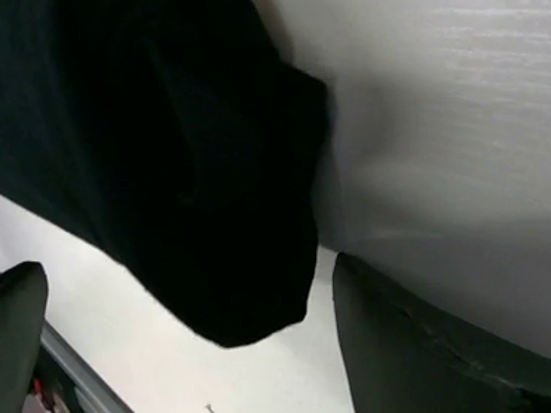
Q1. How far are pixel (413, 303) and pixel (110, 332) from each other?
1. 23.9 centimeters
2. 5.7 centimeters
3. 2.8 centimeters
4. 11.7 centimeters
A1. 1.

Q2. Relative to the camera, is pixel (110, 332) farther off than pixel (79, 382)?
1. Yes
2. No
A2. 2.

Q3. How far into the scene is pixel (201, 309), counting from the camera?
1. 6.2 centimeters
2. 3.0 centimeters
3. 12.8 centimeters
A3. 3.

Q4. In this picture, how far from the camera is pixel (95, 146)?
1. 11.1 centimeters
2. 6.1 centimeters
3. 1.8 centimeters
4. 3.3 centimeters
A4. 1.

